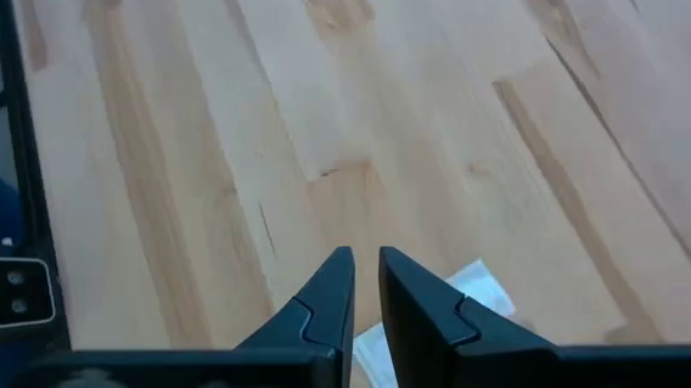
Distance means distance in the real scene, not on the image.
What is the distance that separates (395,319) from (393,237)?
0.149 meters

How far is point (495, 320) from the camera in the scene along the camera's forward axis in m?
0.067

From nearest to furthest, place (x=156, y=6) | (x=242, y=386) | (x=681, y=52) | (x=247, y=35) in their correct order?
(x=242, y=386), (x=681, y=52), (x=247, y=35), (x=156, y=6)

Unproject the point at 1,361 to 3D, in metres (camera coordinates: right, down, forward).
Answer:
(-0.228, 0.111, 0.254)

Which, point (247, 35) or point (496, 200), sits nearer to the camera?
point (496, 200)

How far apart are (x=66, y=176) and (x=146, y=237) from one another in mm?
86

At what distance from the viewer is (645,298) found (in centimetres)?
20.9

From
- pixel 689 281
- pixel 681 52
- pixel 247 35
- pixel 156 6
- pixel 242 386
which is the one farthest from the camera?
pixel 156 6

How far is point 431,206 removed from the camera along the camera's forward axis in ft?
0.785

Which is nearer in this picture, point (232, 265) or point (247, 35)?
point (232, 265)

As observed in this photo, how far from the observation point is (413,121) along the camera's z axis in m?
0.254

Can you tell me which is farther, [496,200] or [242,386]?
[496,200]

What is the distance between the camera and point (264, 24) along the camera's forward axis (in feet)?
0.954

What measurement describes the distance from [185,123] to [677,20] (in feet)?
1.049

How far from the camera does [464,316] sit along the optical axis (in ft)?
0.223

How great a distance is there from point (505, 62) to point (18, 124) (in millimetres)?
363

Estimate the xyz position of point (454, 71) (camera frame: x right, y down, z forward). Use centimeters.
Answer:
(7.0, -7.9, 25.8)

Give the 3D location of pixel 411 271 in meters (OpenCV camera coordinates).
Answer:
(0.015, 0.017, 0.089)

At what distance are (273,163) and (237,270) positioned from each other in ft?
0.238

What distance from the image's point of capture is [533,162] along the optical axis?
23.6 cm

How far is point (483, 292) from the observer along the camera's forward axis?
22.2cm

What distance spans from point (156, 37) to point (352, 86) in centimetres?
16.3

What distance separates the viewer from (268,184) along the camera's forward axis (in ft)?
0.851
